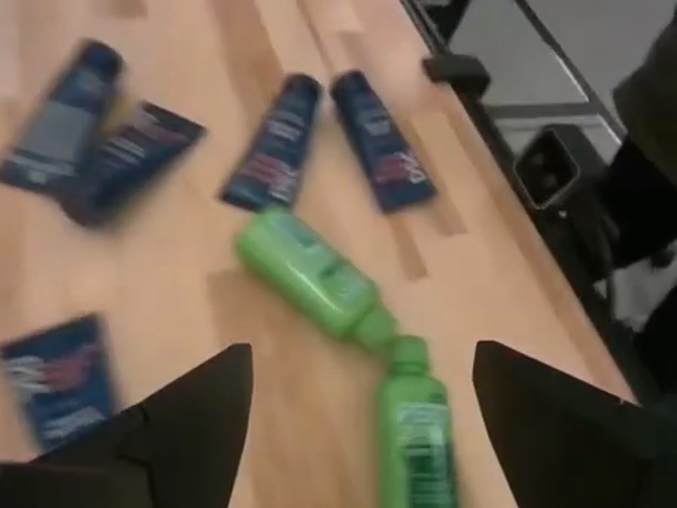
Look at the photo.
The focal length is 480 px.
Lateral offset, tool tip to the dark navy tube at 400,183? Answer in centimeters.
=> right 3.9 cm
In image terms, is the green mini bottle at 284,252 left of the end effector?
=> yes
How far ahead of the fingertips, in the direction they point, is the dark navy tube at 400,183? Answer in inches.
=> 9.0 in
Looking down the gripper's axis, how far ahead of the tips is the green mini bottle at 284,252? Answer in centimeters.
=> 15.1 cm
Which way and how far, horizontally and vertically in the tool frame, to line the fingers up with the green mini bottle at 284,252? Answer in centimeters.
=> left 3.3 cm, down 2.2 cm
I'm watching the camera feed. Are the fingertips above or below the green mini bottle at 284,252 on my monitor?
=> below
